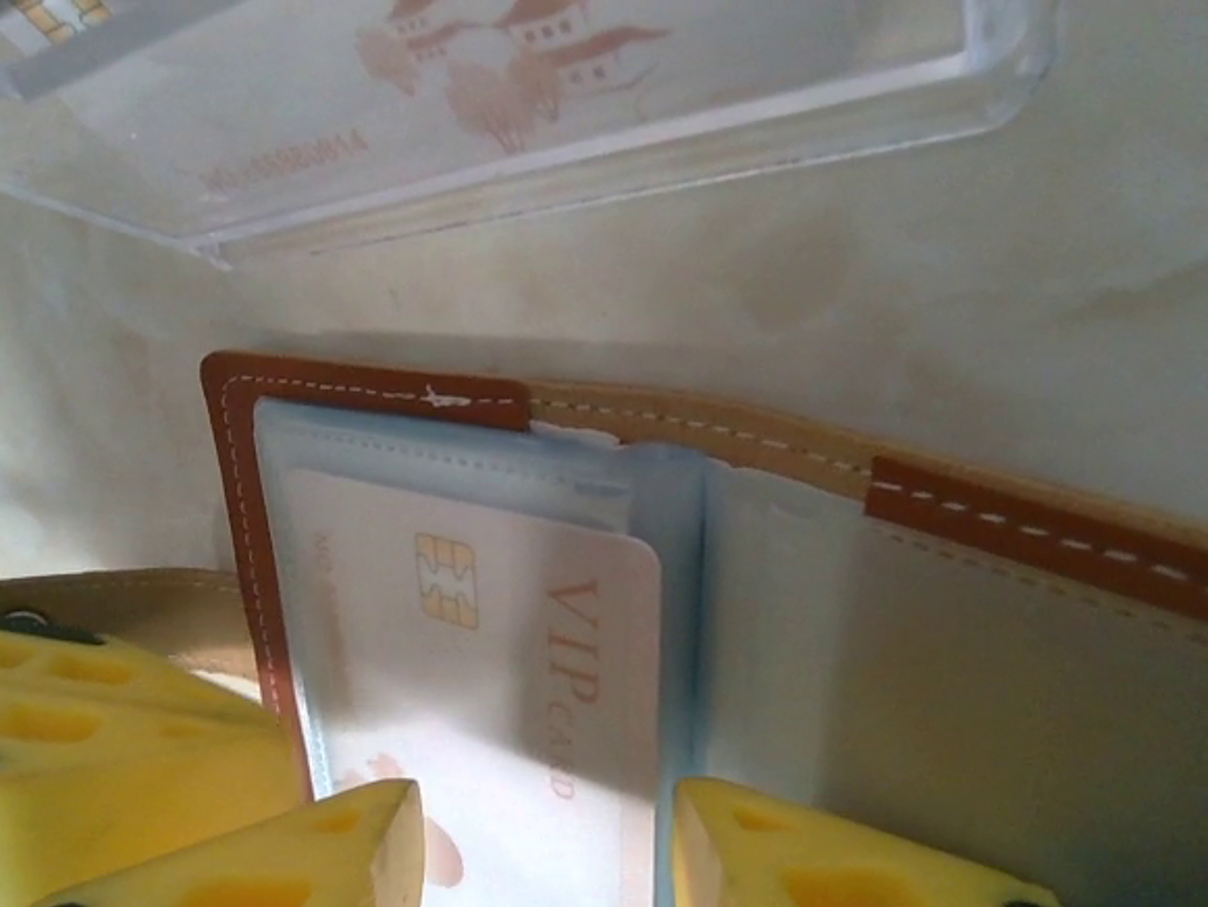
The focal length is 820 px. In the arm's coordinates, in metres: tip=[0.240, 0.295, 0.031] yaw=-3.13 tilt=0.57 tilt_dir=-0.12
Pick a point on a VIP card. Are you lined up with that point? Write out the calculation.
VIP card: pixel (543, 625)
Where the gripper would land: (576, 785)
Offset right in the picture ~ -0.004 m
Offset up in the picture ~ 0.021 m
Picture right, in the arm's axes = (cos(yaw), sin(yaw)) = (cos(-3.13), sin(-3.13)) = (-1.000, -0.012)
Picture up, in the arm's axes = (-sin(yaw), cos(yaw)) = (0.012, -1.000)
Move = offset right * picture right + offset up * picture up = -0.004 * (-1.000, -0.012) + 0.021 * (0.012, -1.000) = (0.004, -0.021) m
Goal = tip + move = (0.240, 0.295) + (0.004, -0.021) = (0.244, 0.274) m
Distance to move = sqrt(0.004**2 + (-0.021)**2) = 0.021 m
Lined up (within 0.02 m)? 0.021 >= 0.02, so no
